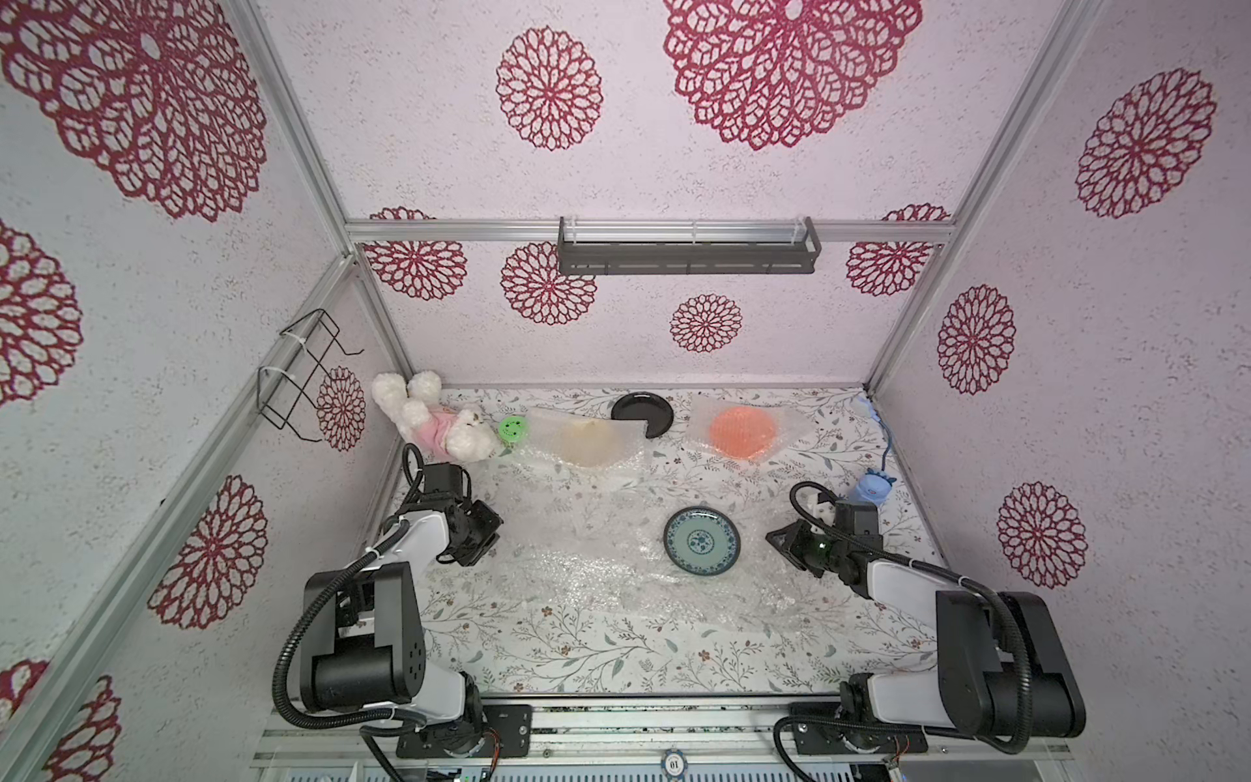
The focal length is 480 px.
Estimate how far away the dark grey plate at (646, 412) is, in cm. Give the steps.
Opposite edges: (620, 399), (672, 425)
Actual span: about 14.3 cm
Span in the image = sqrt((672 - 620)^2 + (425 - 399)^2) = 58 px
Distance from the camera = focal length * actual span / span in the image = 480 * 14.3 / 58 = 118.3 cm
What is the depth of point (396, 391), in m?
1.07
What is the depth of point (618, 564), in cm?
90.8
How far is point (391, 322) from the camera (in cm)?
110.1
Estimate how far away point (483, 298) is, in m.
1.08
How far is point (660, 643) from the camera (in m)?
0.84
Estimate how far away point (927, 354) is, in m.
1.08
